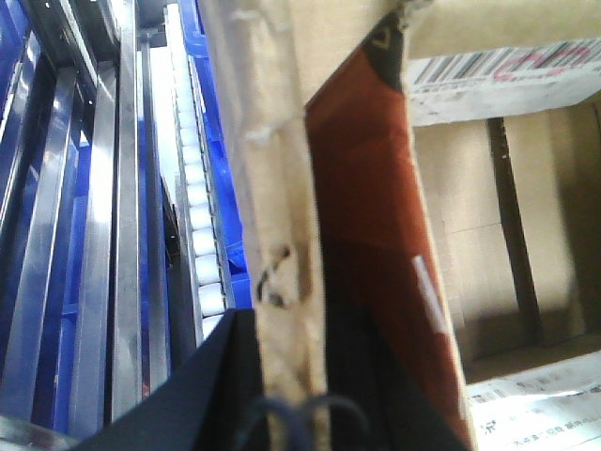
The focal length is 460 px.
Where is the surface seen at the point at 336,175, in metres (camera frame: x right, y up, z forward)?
(0.013, 0.008, 0.126)

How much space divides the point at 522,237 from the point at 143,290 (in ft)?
1.111

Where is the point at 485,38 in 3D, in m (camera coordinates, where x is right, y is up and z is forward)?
(0.059, 0.050, 0.140)

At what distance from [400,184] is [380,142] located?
0.035 ft

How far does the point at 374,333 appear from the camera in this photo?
89 millimetres

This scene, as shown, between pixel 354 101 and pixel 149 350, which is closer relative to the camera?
pixel 354 101

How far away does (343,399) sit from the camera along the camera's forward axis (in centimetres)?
7.2

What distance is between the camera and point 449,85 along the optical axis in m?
0.184

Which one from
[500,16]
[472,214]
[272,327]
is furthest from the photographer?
[472,214]

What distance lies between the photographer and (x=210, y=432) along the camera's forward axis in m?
0.068

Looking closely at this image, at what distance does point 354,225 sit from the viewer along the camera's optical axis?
122 millimetres

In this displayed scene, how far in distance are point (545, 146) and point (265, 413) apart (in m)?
0.252

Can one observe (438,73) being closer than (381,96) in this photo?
No

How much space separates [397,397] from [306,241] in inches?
1.13

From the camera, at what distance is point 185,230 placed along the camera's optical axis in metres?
0.502

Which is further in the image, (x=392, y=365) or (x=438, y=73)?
(x=438, y=73)

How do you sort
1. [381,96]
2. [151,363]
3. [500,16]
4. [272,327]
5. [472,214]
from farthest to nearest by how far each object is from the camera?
[151,363] → [472,214] → [500,16] → [381,96] → [272,327]

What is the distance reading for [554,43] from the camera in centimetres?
15.7

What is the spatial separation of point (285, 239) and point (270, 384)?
22 mm

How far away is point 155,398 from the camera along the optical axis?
7.2cm

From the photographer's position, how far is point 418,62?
152 mm

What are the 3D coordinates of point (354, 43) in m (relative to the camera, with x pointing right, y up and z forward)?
(0.025, 0.062, 0.177)
